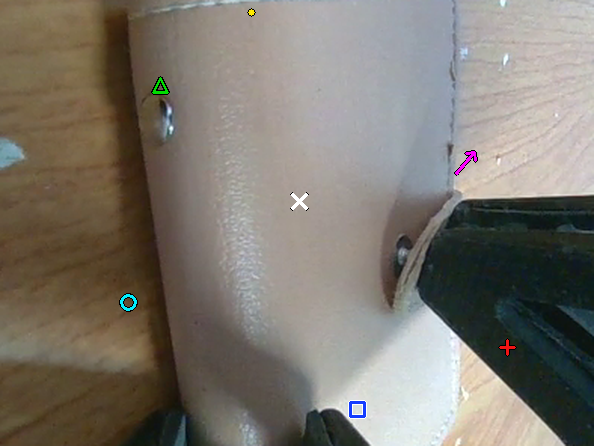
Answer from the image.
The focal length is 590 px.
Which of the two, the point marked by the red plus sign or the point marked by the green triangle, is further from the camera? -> point marked by the red plus sign
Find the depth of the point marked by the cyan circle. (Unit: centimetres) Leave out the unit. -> 8.7
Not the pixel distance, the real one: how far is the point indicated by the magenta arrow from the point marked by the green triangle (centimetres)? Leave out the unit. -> 13.3
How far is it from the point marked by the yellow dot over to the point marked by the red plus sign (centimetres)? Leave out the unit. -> 7.1
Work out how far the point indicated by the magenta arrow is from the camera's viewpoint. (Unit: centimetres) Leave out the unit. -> 18.7
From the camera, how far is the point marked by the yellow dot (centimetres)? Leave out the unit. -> 7.6
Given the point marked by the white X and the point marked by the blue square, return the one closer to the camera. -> point marked by the white X
